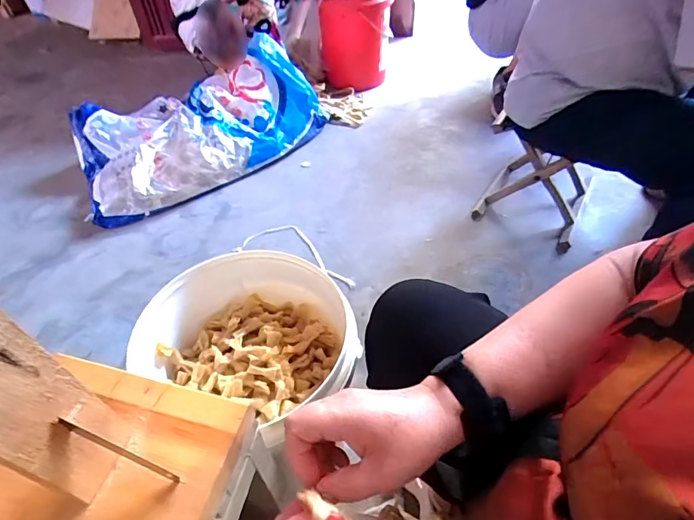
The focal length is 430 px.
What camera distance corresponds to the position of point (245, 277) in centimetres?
70.9

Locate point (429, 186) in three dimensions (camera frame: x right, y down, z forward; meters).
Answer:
(0.264, -0.235, 1.385)

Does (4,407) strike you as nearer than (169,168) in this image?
Yes

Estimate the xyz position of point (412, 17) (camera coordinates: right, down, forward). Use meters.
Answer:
(0.323, -1.199, 2.143)

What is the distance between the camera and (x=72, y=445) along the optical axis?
0.30 metres

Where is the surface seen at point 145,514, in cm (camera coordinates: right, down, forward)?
(-14.8, 18.6, 31.7)

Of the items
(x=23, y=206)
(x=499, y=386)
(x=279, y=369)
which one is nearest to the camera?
(x=499, y=386)

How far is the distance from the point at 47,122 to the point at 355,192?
52.18 inches

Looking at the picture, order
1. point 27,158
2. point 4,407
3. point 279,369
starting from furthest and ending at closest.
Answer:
point 27,158 → point 279,369 → point 4,407

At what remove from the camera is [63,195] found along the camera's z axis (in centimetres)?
142.2

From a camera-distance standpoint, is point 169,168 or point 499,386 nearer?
point 499,386

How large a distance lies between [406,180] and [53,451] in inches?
49.01

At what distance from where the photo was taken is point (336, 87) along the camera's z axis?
1.77 meters

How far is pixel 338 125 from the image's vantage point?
5.265ft

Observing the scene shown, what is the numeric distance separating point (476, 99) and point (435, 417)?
1647 millimetres

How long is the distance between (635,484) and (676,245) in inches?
7.44

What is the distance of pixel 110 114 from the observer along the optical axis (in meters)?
1.35

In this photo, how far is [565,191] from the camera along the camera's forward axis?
51.37 inches

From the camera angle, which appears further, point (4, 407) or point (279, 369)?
point (279, 369)

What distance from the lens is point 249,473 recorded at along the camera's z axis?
1.348 feet

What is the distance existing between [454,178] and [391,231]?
1.216ft

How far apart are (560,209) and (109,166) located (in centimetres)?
131.2

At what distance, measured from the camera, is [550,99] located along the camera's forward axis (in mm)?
877
